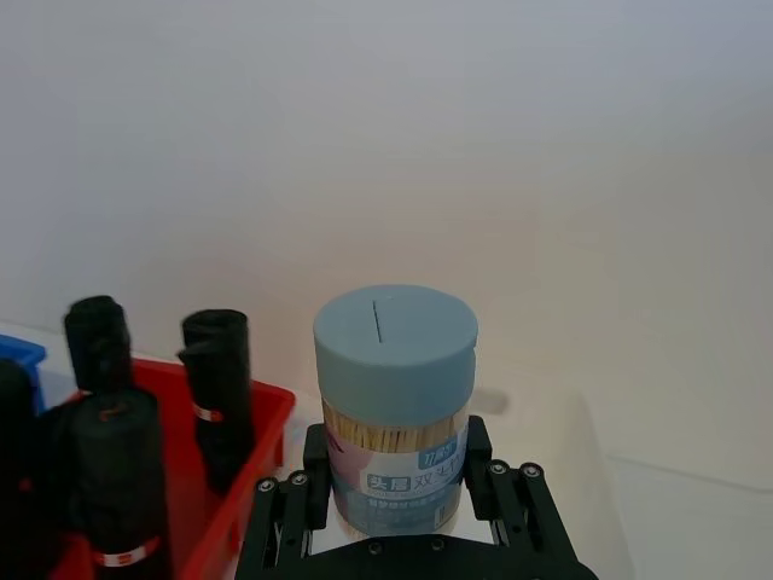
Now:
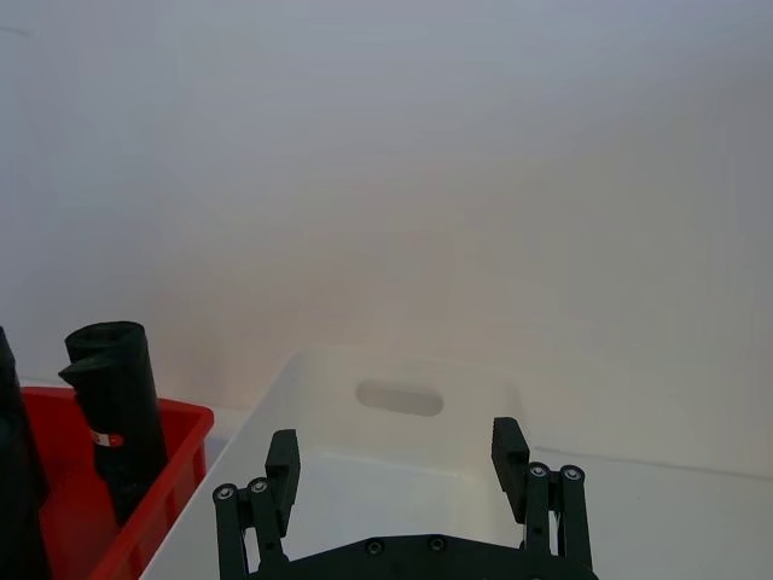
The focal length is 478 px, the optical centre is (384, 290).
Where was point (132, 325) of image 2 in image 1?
[237, 314]
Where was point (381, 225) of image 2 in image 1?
[463, 229]
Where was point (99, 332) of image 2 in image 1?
[210, 319]
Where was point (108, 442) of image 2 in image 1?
[209, 417]
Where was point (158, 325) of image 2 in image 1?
[242, 309]
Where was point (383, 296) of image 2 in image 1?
[458, 297]
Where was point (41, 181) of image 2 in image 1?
[147, 170]
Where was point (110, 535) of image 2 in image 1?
[202, 499]
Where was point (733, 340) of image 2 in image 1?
out of view
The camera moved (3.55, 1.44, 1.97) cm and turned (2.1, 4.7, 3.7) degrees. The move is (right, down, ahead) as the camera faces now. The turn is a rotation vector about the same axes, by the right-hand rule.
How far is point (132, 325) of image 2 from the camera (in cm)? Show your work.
In image 1: (237, 314)
Lens distortion: small
Corrected for the turn = (237, 314) rotated by (-2.1, -4.7, -3.7) degrees = (195, 344)
Shift in x = 195 - 132 = 63 px
Pixels from centre = 195 - 384 = -189 px
Depth = (focal length × move right - pixels from centre × move ahead) / shift = (478 × 3.55 - (-189) × 1.97) / 63 = (1696.9 - (-372.33)) / 63 = 2069.23 / 63 = 32.8 cm
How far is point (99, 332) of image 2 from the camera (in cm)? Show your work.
In image 1: (210, 319)
Lens distortion: small
Corrected for the turn = (210, 319) rotated by (-2.1, -4.7, -3.7) degrees = (166, 351)
Shift in x = 166 - 99 = 67 px
Pixels from centre = 166 - 384 = -218 px
Depth = (focal length × move right - pixels from centre × move ahead) / shift = (478 × 3.55 - (-218) × 1.97) / 67 = (1696.9 - (-429.46)) / 67 = 2126.36 / 67 = 31.7 cm
